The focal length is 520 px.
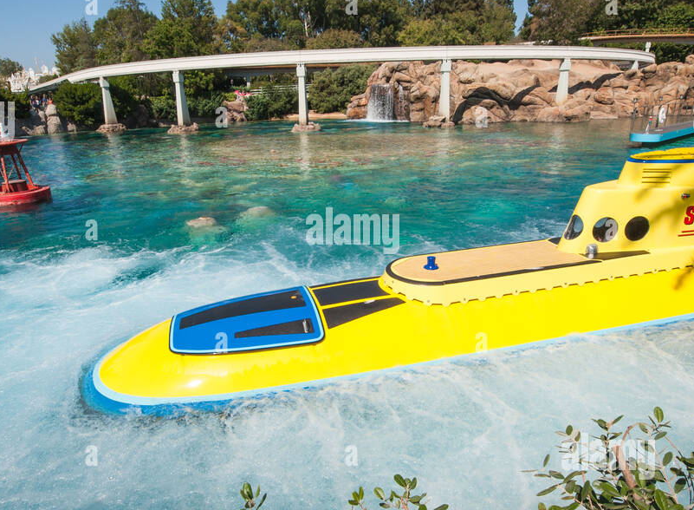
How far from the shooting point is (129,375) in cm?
1064

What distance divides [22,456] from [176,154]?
39.3 m

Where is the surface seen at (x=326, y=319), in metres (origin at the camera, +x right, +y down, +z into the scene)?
(-0.45, 1.40, 11.13)

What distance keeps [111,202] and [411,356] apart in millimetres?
23207

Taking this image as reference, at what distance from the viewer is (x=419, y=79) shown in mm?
66099

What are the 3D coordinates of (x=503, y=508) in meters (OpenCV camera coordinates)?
(2.37, 3.85, 7.72)

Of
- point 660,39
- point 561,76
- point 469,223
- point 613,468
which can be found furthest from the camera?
point 660,39

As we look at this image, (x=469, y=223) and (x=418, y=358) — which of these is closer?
(x=418, y=358)

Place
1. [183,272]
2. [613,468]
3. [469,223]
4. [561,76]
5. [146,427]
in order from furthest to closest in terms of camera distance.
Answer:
[561,76] → [469,223] → [183,272] → [146,427] → [613,468]

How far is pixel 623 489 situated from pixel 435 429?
21.8ft

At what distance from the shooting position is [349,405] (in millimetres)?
10236

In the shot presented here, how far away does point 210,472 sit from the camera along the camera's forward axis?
346 inches

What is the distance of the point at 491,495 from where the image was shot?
26.2ft

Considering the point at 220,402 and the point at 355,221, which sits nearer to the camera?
the point at 220,402

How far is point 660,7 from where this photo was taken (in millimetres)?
79259

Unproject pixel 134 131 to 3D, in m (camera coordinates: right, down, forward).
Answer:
(-26.89, -15.56, 66.59)

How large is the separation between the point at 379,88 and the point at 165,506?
68.0m

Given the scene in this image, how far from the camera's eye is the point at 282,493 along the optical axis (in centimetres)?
831

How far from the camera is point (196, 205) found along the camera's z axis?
2729 centimetres

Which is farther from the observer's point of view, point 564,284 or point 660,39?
point 660,39

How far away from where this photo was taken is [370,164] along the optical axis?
3721 cm

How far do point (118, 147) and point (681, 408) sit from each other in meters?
52.6

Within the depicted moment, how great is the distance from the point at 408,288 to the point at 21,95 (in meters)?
71.4
